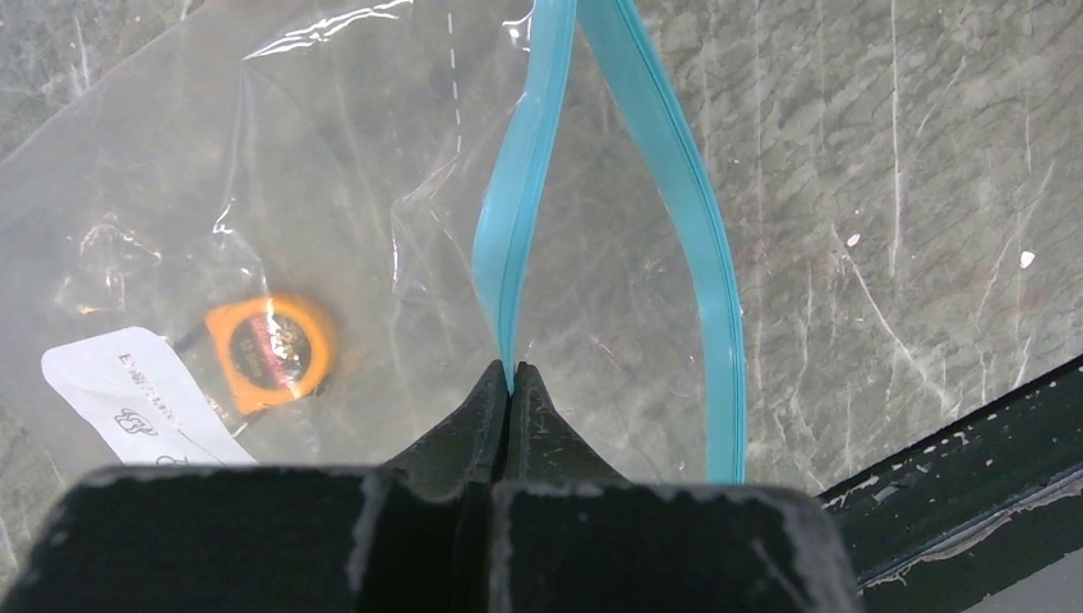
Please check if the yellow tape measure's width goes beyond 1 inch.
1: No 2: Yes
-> 2: Yes
